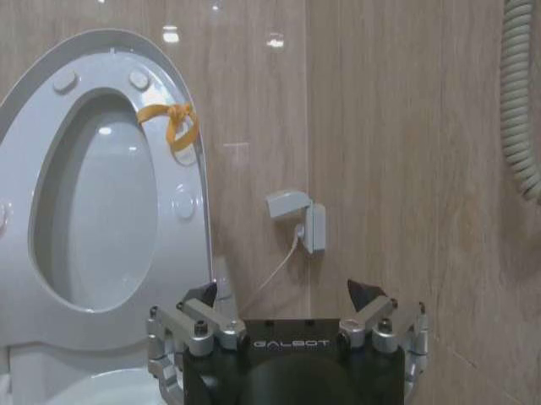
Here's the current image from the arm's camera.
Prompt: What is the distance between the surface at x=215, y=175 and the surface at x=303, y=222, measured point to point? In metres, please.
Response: about 0.268 m

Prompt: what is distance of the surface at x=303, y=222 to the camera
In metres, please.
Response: about 0.766 m

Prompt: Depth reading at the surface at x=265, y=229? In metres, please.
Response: about 0.778 m

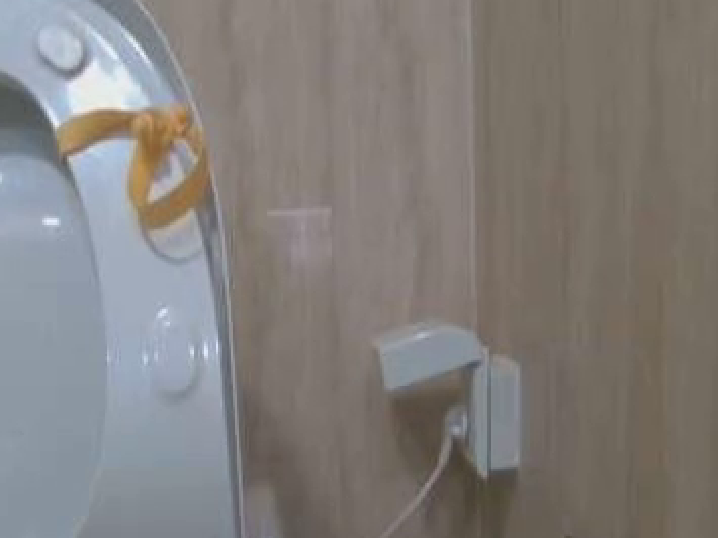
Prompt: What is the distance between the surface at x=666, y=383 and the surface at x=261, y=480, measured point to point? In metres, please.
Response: about 0.460 m

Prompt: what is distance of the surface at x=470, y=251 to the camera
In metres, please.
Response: about 0.779 m

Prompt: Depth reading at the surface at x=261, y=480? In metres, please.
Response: about 0.740 m

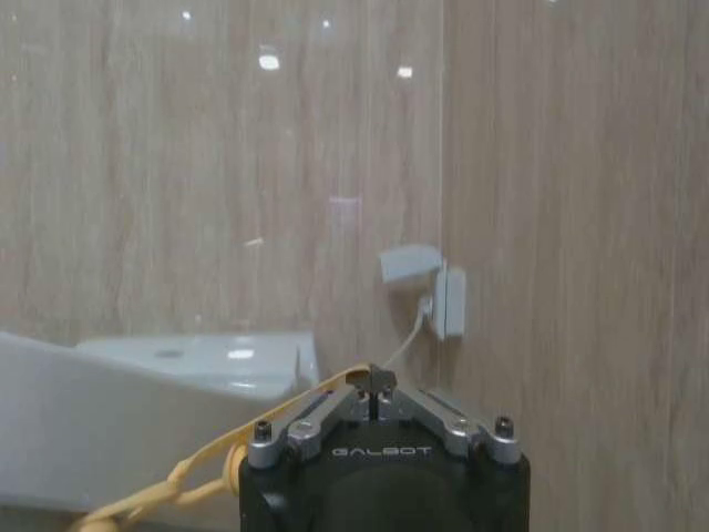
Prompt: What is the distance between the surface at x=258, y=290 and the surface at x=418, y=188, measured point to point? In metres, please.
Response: about 0.362 m

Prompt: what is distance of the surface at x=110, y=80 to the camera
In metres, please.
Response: about 0.699 m

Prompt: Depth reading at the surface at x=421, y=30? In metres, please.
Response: about 0.724 m

